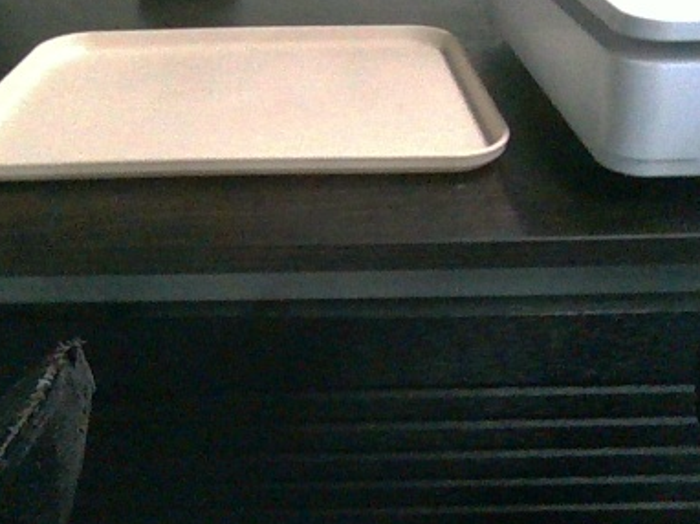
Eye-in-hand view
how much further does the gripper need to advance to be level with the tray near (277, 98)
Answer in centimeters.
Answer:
36.6
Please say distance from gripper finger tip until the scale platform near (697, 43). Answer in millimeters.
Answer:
279
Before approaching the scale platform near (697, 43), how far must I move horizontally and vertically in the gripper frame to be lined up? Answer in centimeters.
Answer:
15.3 to the right, 2.8 down
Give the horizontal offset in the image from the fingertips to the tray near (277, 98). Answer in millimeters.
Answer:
35 to the left
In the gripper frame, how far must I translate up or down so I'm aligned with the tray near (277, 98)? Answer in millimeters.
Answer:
106 down
